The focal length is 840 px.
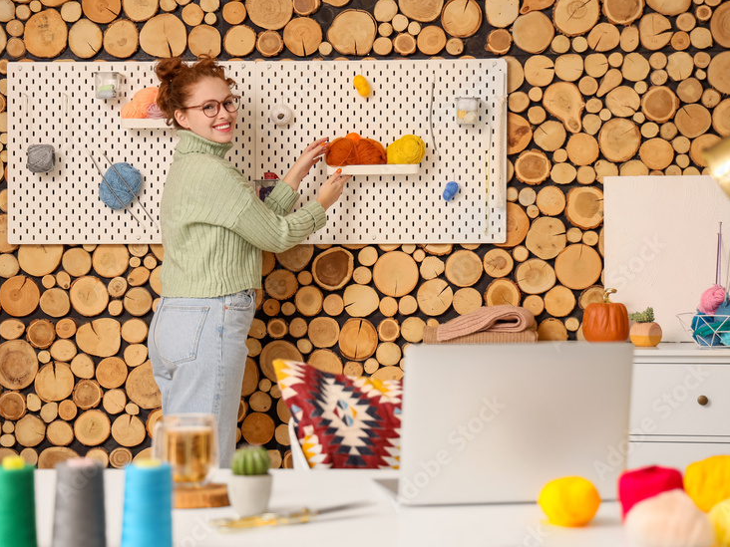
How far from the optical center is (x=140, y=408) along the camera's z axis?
125 inches

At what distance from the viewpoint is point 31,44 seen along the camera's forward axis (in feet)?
10.6

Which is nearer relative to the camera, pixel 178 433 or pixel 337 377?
pixel 178 433

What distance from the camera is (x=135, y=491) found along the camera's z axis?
1.01 metres

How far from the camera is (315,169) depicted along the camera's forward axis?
3.16 m

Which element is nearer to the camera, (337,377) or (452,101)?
(337,377)

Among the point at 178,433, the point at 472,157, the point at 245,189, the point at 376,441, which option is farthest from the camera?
the point at 472,157

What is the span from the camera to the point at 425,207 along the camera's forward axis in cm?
316

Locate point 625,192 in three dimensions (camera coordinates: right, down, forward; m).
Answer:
(0.97, -0.30, 3.12)

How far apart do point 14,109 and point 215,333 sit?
50.2 inches

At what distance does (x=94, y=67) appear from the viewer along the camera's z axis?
3191 mm

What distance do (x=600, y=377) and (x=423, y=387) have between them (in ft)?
0.88

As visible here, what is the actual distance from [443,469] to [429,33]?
2.27 metres

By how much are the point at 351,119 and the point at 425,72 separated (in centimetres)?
33

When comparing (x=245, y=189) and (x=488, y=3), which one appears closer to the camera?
(x=245, y=189)

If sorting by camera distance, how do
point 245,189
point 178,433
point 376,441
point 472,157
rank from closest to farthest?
point 178,433 → point 376,441 → point 245,189 → point 472,157

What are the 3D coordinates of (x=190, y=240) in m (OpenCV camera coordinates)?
(-0.57, -0.11, 2.75)

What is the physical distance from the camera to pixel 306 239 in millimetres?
3131

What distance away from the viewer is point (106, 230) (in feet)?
10.4

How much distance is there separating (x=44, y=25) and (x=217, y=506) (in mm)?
2539

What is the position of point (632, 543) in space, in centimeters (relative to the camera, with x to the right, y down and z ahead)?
(34, 35, 107)

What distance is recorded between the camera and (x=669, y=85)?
3143 mm

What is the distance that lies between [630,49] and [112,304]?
2.17m
